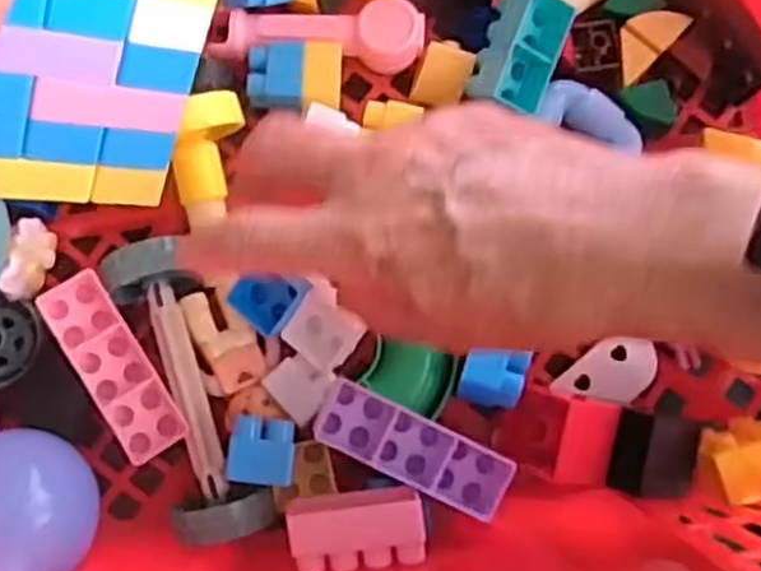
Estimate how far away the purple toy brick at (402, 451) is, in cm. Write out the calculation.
Endpoints: (321, 405), (504, 497)
Physical size ≈ 7.7 cm
Apparent size = √((504 - 321)² + (497 - 405)²) = 205 px
Focal length ≈ 910 px
Depth = focal length × physical size / apparent size = 910 × 7.7 / 205 = 34.2 cm
